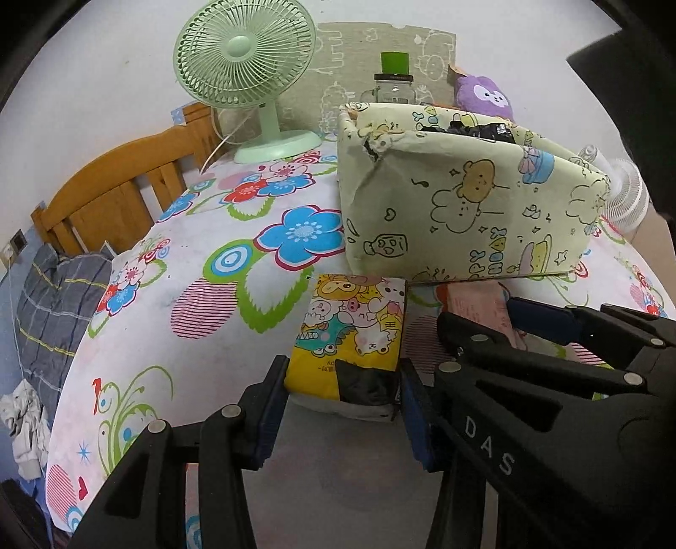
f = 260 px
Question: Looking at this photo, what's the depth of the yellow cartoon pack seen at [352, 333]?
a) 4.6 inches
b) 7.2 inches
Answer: a

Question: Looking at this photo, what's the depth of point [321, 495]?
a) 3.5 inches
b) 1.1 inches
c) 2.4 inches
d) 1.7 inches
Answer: a

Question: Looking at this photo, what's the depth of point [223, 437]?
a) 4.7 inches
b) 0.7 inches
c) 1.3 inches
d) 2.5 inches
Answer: d

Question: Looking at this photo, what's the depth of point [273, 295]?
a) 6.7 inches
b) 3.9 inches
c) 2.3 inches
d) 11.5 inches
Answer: a

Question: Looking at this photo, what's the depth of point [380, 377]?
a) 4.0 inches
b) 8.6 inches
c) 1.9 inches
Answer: a

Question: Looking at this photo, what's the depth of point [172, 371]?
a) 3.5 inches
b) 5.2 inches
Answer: b

